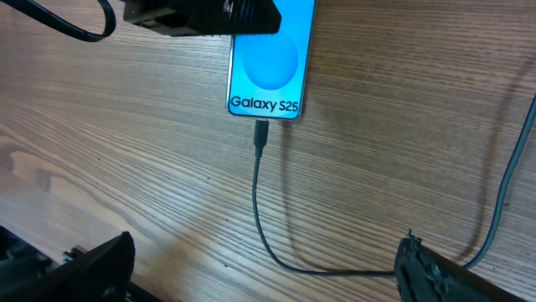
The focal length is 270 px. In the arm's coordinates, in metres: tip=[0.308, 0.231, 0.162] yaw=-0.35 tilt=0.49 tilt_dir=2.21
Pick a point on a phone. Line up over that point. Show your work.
Phone: pixel (269, 55)
Going straight down, the gripper lands at: (341, 160)
Error right in the image ≈ -0.069 m
Error up in the image ≈ 0.095 m
Image right, in the arm's axes = (cos(yaw), sin(yaw)) = (cos(-0.35), sin(-0.35)) = (0.939, -0.343)
Image up, in the arm's axes = (-sin(yaw), cos(yaw)) = (0.343, 0.939)
Move = error right × image right + error up × image up = -0.069 × (0.939, -0.343) + 0.095 × (0.343, 0.939) = (-0.032, 0.113) m
New position = tip + move = (0.308, 0.231) + (-0.032, 0.113) = (0.276, 0.344) m
Distance to move = √((-0.032)² + 0.113²) = 0.117 m
Lined up to begin with (within 0.02 m)? 0.117 ≥ 0.02, so no
